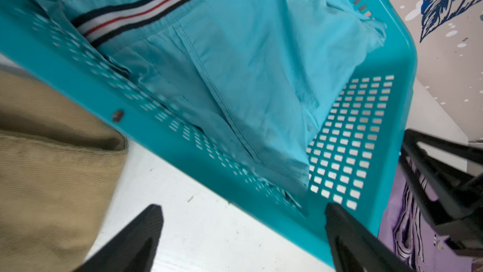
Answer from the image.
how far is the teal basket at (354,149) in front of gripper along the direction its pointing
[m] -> 0.092 meters.
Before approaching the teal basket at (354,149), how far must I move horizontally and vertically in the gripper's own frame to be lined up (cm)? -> Right by 11.9 centimeters and down by 3.5 centimeters.
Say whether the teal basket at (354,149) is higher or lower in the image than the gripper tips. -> Higher.
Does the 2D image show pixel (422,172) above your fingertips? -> Yes.
